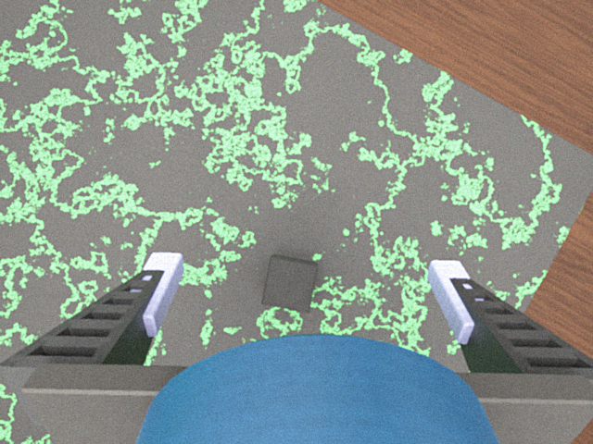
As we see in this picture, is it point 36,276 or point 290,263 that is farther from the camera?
point 36,276

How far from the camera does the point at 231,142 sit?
13.05 inches

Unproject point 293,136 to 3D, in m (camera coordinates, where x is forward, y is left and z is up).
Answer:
(0.331, 0.003, 0.080)

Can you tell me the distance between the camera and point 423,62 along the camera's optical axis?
33.4 cm

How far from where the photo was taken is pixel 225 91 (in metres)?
0.334

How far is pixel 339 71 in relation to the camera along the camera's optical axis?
334 mm

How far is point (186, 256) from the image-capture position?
326 mm

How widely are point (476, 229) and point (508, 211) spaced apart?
0.034m

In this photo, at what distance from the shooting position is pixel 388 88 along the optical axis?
0.333 metres

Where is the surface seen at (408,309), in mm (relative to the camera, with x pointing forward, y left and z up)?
(322, -102, -80)

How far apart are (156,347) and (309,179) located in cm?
20.9

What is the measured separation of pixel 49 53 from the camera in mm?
338

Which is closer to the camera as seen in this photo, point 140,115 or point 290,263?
point 290,263

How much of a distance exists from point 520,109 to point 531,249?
1004 mm

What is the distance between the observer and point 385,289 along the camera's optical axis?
1.060 feet

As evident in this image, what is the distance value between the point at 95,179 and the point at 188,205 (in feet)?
0.298

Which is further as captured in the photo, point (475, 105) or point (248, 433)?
point (475, 105)
